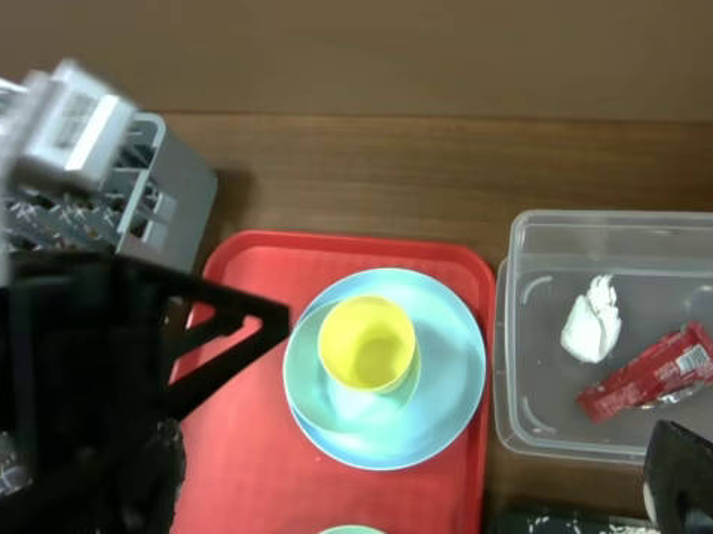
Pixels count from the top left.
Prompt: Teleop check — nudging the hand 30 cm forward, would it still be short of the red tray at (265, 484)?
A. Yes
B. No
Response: B.

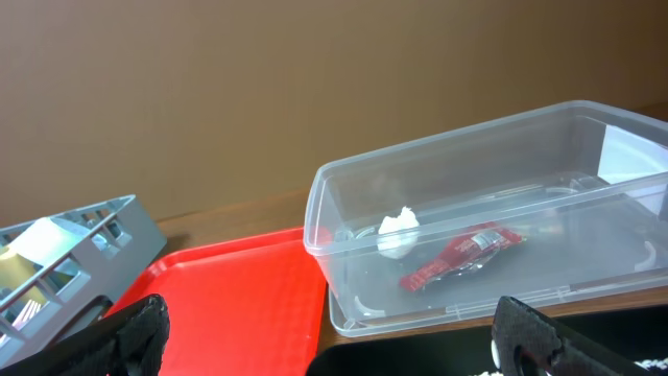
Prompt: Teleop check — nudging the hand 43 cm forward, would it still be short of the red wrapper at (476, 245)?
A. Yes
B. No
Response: B.

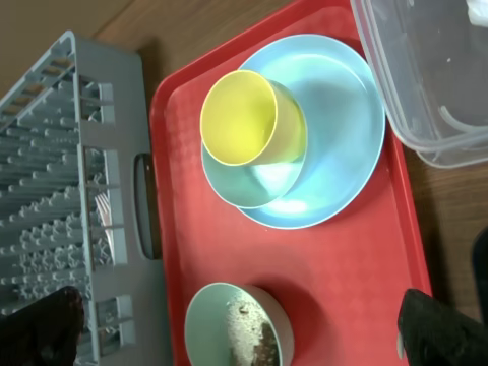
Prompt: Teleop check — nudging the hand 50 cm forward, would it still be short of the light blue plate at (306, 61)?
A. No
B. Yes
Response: A.

